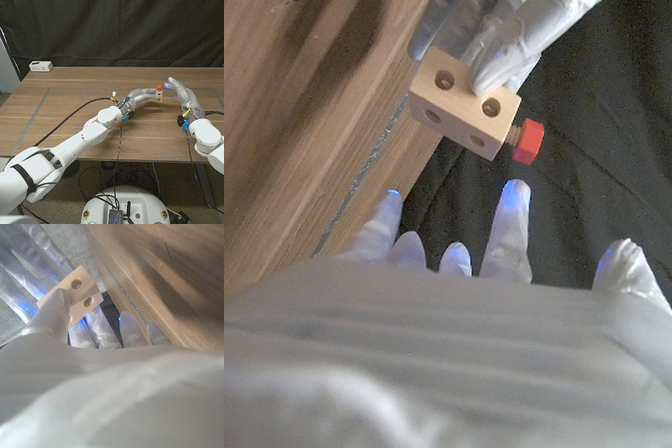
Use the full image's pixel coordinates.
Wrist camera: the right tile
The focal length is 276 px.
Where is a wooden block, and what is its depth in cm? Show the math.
Pixel: (465, 102)
Endpoints: (415, 76), (508, 132)
Apparent span = sqrt((508 - 415)^2 + (132 - 76)^2) = 109 px
True span: about 5.8 cm
Distance = focal length * true span / apparent span = 276 * 5.8 / 109 = 14.7 cm
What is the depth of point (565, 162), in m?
0.64
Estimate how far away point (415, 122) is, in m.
0.44
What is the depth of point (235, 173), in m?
0.20
